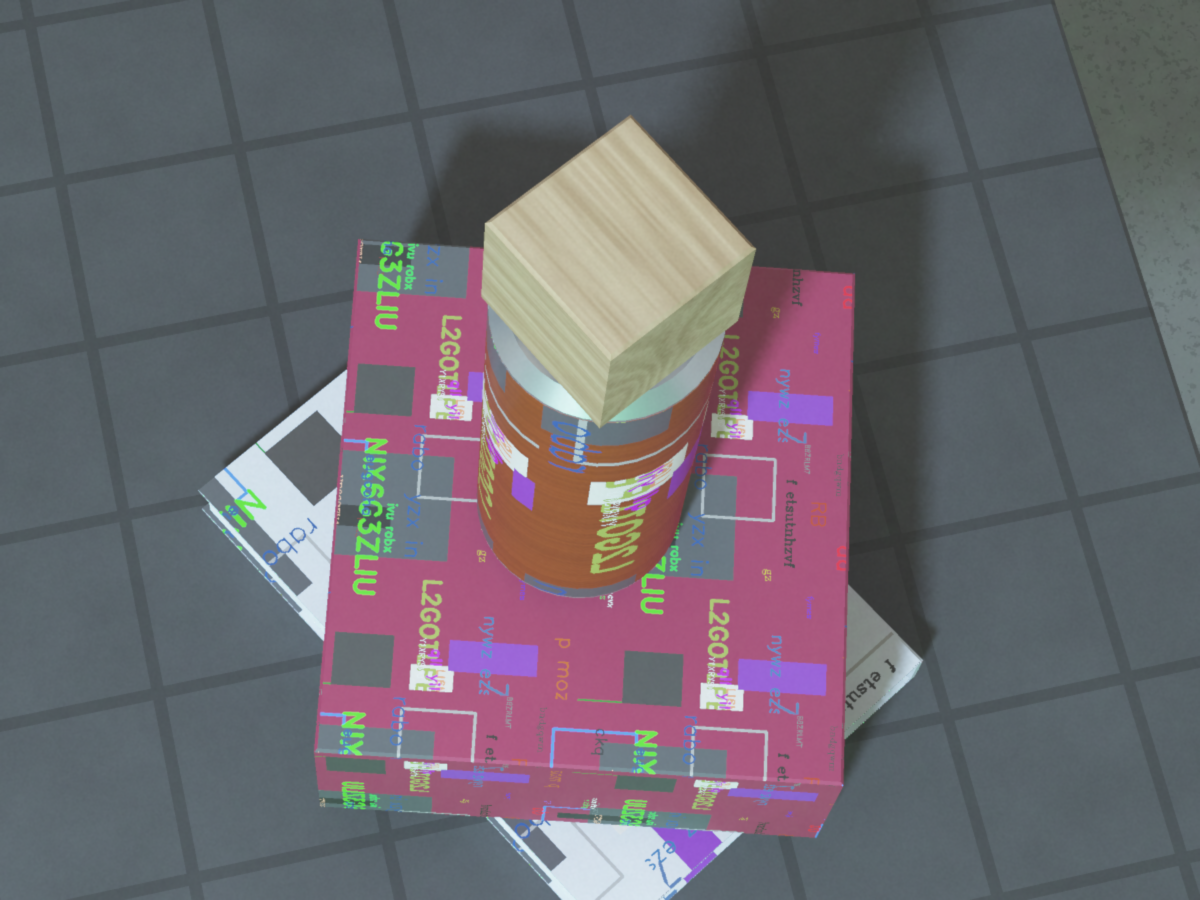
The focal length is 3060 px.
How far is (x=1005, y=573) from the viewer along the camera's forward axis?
0.879 meters

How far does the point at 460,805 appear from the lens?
0.817m

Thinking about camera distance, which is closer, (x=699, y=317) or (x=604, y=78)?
(x=699, y=317)

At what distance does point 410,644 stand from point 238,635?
9.2 centimetres

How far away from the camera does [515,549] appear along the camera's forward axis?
76.9 centimetres

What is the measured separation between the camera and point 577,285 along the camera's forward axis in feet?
2.073

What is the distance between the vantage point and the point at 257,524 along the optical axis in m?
0.854

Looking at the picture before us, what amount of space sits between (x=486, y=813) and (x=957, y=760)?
13.6cm

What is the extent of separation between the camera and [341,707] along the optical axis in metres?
0.777

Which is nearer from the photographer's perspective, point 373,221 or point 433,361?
point 433,361

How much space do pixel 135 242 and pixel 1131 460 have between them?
0.980ft

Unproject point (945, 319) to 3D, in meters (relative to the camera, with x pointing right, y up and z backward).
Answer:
(0.102, 0.039, -0.906)

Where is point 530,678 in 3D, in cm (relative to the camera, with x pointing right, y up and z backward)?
(-1.8, -5.8, -78.3)

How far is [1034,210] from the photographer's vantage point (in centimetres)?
92.0

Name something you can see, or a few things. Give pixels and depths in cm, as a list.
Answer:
- box [622,672]: 78.5 cm

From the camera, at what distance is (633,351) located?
2.079 feet

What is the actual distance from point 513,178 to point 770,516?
0.542ft

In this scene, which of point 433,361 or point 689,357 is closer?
point 689,357
